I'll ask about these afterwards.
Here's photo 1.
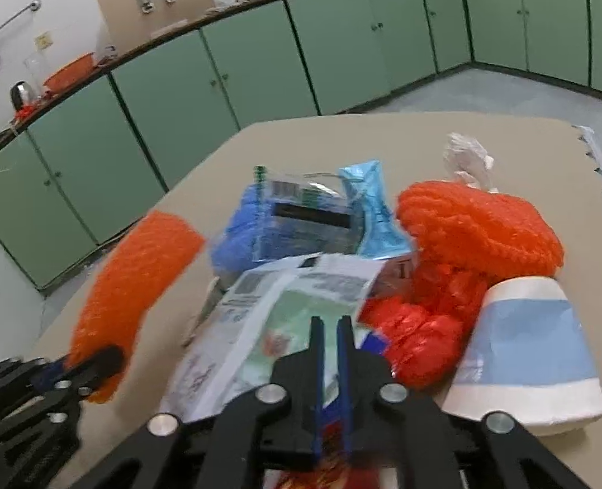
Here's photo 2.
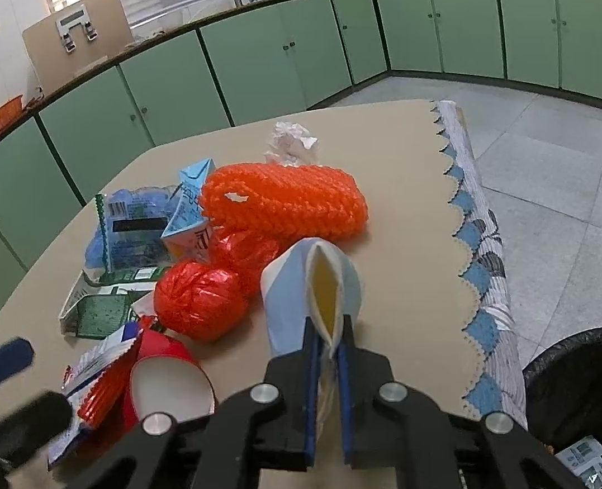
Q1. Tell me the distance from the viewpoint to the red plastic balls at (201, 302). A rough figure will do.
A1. 184mm.

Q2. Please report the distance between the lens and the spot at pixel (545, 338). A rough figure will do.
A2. 583mm.

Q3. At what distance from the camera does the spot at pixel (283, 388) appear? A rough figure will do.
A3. 83mm.

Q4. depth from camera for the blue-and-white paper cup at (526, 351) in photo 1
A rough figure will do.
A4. 129mm.

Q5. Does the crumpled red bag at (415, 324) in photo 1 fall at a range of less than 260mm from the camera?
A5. Yes.

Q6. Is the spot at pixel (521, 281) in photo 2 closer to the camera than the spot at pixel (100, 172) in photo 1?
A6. Yes.

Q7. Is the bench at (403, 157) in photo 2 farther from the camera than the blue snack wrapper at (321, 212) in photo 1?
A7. Yes.

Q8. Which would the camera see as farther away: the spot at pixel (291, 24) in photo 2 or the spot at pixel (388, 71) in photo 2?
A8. The spot at pixel (388, 71) in photo 2.

